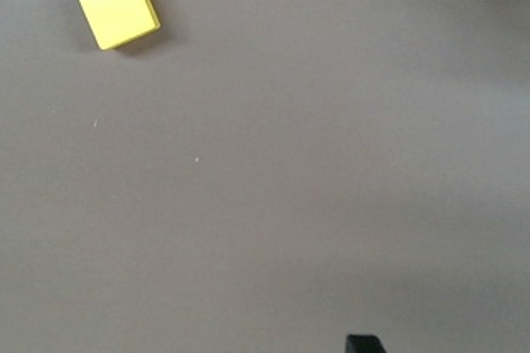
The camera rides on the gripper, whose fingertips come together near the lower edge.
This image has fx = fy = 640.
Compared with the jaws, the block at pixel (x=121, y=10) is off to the left.
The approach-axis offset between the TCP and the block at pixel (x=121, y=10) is 0.368 metres.
